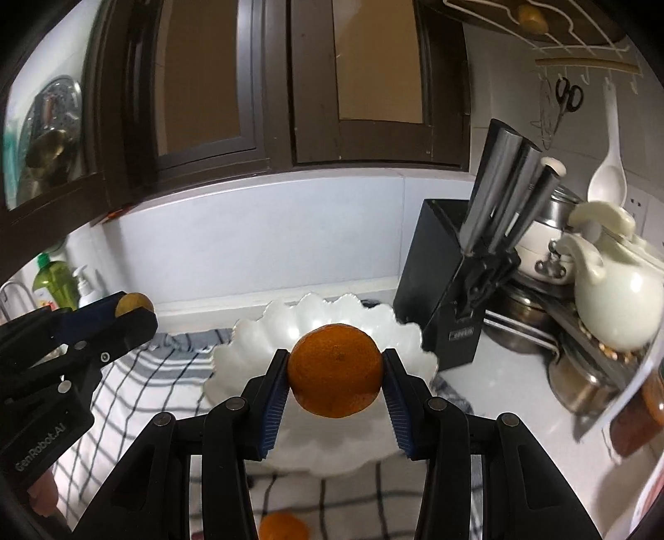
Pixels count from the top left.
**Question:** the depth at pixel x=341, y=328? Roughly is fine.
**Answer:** 11 cm or so.

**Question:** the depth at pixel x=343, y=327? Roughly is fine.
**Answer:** 12 cm or so.

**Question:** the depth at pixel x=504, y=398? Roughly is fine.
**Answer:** 29 cm or so.

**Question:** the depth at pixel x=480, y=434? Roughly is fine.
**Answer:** 6 cm or so.

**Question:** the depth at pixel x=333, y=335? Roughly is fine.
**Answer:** 11 cm or so.

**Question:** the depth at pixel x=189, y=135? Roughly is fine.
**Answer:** 40 cm or so.

